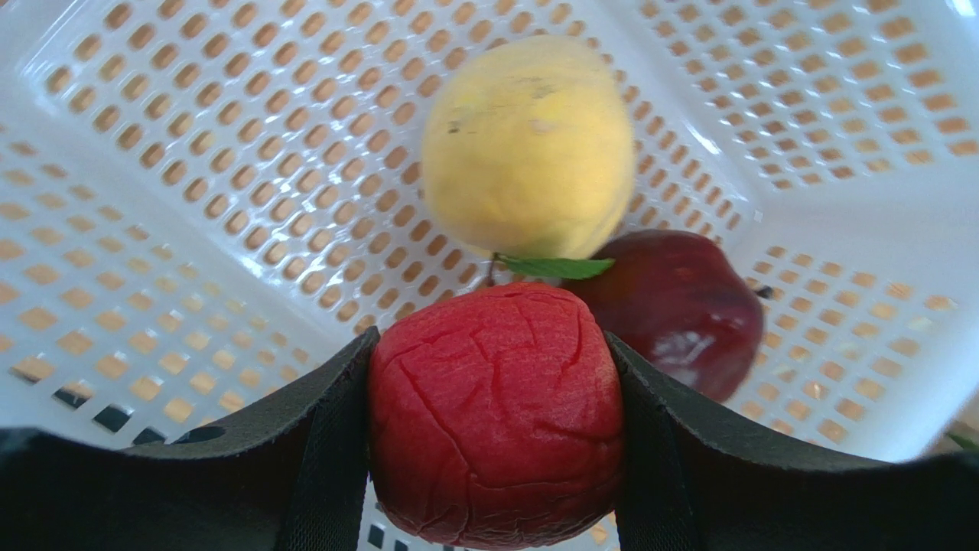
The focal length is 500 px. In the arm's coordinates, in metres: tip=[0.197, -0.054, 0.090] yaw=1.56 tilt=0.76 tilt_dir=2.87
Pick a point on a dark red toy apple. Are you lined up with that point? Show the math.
Dark red toy apple: at (494, 395)
Where the gripper would land, going straight down: (453, 295)
Error right in the picture ≈ -0.011 m (as if seen from straight overhead; perspective puts the point's pixel right of the landing spot)
Error up in the picture ≈ 0.004 m
Picture right, in the arm's axes = (cos(yaw), sin(yaw)) = (cos(1.56), sin(1.56)) = (0.011, 1.000)
Picture up, in the arm's axes = (-sin(yaw), cos(yaw)) = (-1.000, 0.011)
Move = error right · picture right + error up · picture up = -0.011 · (0.011, 1.000) + 0.004 · (-1.000, 0.011) = (-0.004, -0.011) m
Goal = tip + move = (0.197, -0.054) + (-0.004, -0.011) = (0.193, -0.065) m
Length of the move = √((-0.004)² + (-0.011)²) = 0.012 m
Lined up (within 0.02 m)? 0.012 < 0.02, so yes
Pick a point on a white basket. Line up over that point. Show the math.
White basket: at (219, 238)
Where the gripper would land, going straight down: (453, 295)
Error right in the picture ≈ -0.095 m
Error up in the picture ≈ 0.027 m
Picture right, in the arm's axes = (cos(yaw), sin(yaw)) = (cos(1.56), sin(1.56)) = (0.011, 1.000)
Picture up, in the arm's axes = (-sin(yaw), cos(yaw)) = (-1.000, 0.011)
Move = error right · picture right + error up · picture up = -0.095 · (0.011, 1.000) + 0.027 · (-1.000, 0.011) = (-0.028, -0.095) m
Goal = tip + move = (0.197, -0.054) + (-0.028, -0.095) = (0.169, -0.149) m
Length of the move = √((-0.028)² + (-0.095)²) = 0.099 m
Lined up already (within 0.02 m)? 0.099 ≥ 0.02, so no
